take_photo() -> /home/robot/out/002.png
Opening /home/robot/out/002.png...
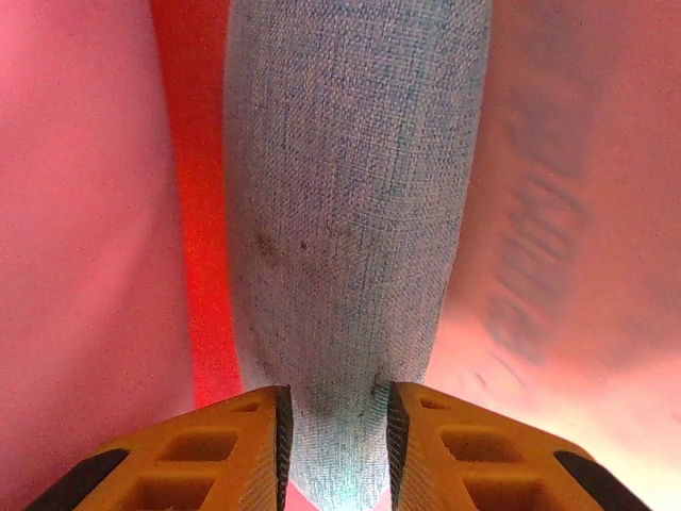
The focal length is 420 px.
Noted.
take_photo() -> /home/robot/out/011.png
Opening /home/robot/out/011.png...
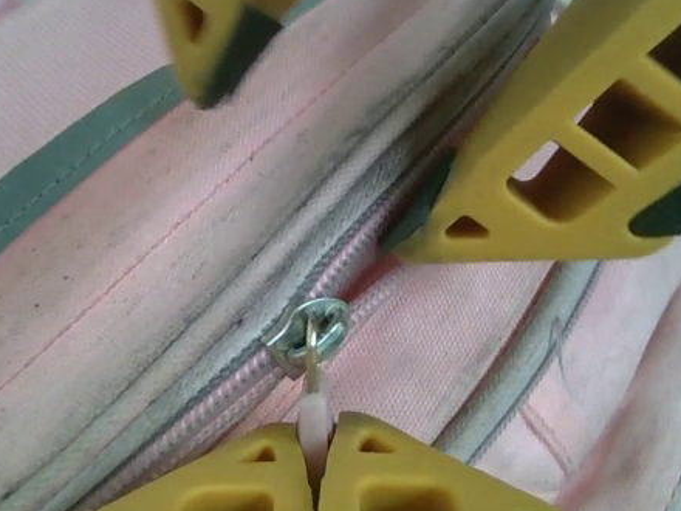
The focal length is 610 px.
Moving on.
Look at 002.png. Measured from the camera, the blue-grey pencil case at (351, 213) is eight centimetres away.
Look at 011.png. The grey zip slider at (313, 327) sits ten centimetres from the camera.
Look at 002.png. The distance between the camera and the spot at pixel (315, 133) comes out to seven centimetres.
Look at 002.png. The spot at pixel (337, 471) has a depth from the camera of ten centimetres.
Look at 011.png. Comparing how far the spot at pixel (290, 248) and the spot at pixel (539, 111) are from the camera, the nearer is the spot at pixel (539, 111).
